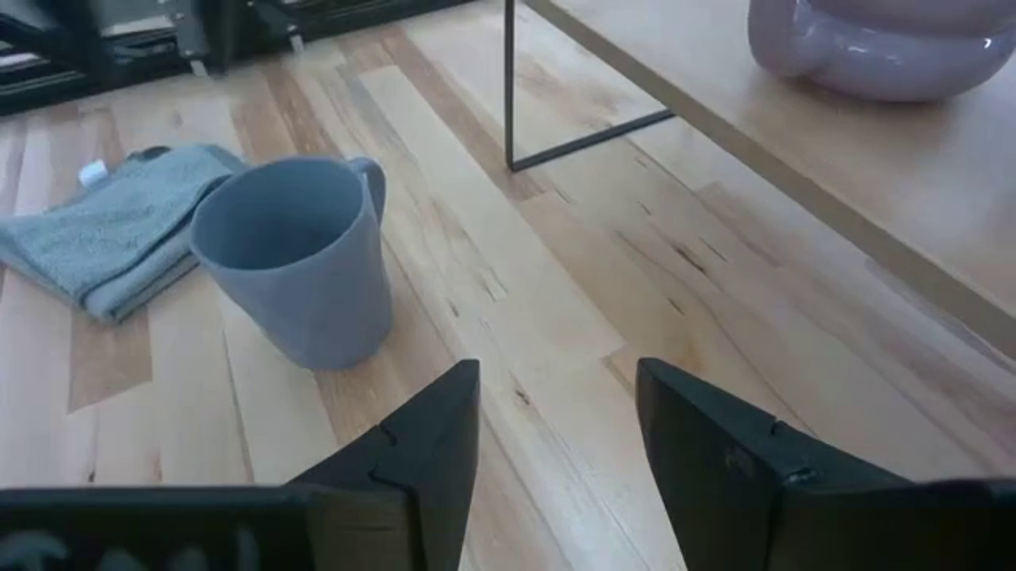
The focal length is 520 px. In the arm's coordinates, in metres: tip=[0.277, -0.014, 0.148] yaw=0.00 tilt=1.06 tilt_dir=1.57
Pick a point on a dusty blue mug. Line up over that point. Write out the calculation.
Dusty blue mug: at (288, 222)
Where the gripper would land: (535, 563)
Error right in the image ≈ -0.142 m
Error up in the image ≈ 0.169 m
Image right, in the arm's axes = (cos(yaw), sin(yaw)) = (cos(0.00), sin(0.00)) = (1.000, 0.000)
Image up, in the arm's axes = (-sin(yaw), cos(yaw)) = (0.000, 1.000)
Move = error right × image right + error up × image up = -0.142 × (1.000, 0.000) + 0.169 × (0.000, 1.000) = (-0.142, 0.169) m
Goal = tip + move = (0.277, -0.014) + (-0.142, 0.169) = (0.135, 0.155) m
Distance to move = √((-0.142)² + 0.169²) = 0.221 m
Lined up to begin with (within 0.02 m)? 0.221 ≥ 0.02, so no
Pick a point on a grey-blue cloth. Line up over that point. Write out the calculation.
Grey-blue cloth: at (103, 251)
Where the gripper would land: (535, 563)
Error right in the image ≈ -0.297 m
Error up in the image ≈ 0.195 m
Image right, in the arm's axes = (cos(yaw), sin(yaw)) = (cos(0.00), sin(0.00)) = (1.000, 0.000)
Image up, in the arm's axes = (-sin(yaw), cos(yaw)) = (0.000, 1.000)
Move = error right × image right + error up × image up = -0.297 × (1.000, 0.000) + 0.195 × (0.000, 1.000) = (-0.297, 0.195) m
Goal = tip + move = (0.277, -0.014) + (-0.297, 0.195) = (-0.020, 0.181) m
Distance to move = √((-0.297)² + 0.195²) = 0.355 m
Lined up to begin with (within 0.02 m)? 0.355 ≥ 0.02, so no
